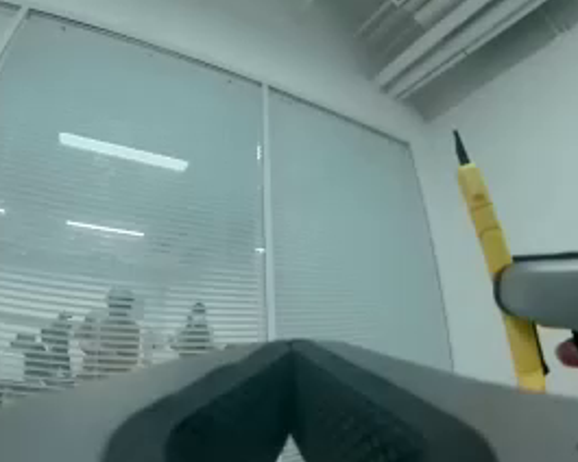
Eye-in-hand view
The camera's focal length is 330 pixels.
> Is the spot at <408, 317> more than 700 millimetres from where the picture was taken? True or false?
true
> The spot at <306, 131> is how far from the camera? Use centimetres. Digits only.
147.6
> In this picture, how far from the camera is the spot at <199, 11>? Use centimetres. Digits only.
130.0
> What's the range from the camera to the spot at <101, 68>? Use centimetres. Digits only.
99.5
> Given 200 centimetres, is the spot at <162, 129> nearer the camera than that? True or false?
true
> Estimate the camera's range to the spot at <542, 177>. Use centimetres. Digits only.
150.6
